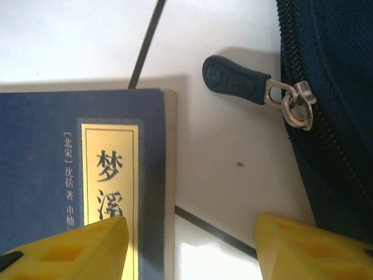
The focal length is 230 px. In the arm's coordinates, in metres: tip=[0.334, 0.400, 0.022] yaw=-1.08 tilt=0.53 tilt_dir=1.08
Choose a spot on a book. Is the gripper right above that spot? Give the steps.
Book: pixel (76, 175)
Where the gripper would land: (196, 220)
Offset right in the picture ≈ -0.056 m
Offset up in the picture ≈ 0.021 m
Picture right, in the arm's axes = (cos(yaw), sin(yaw)) = (cos(-1.08), sin(-1.08)) = (0.471, -0.882)
Picture up, in the arm's axes = (-sin(yaw), cos(yaw)) = (0.882, 0.471)
Move = offset right × picture right + offset up × picture up = -0.056 × (0.471, -0.882) + 0.021 × (0.882, 0.471) = (-0.008, 0.059) m
Target = tip + move = (0.334, 0.400) + (-0.008, 0.059) = (0.326, 0.459) m
Length of the move = √((-0.008)² + 0.059²) = 0.060 m
Lined up (within 0.02 m)? 0.060 ≥ 0.02, so no
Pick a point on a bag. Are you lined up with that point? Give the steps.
Bag: pixel (338, 128)
Where the gripper would land: (196, 220)
Offset right in the picture ≈ 0.050 m
Offset up in the picture ≈ 0.039 m
Picture right, in the arm's axes = (cos(yaw), sin(yaw)) = (cos(-1.08), sin(-1.08)) = (0.471, -0.882)
Picture up, in the arm's axes = (-sin(yaw), cos(yaw)) = (0.882, 0.471)
Move = offset right × picture right + offset up × picture up = 0.050 × (0.471, -0.882) + 0.039 × (0.882, 0.471) = (0.058, -0.026) m
Target = tip + move = (0.334, 0.400) + (0.058, -0.026) = (0.392, 0.374) m
Length of the move = √(0.058² + (-0.026)²) = 0.064 m
Lined up (within 0.02 m)? 0.064 ≥ 0.02, so no
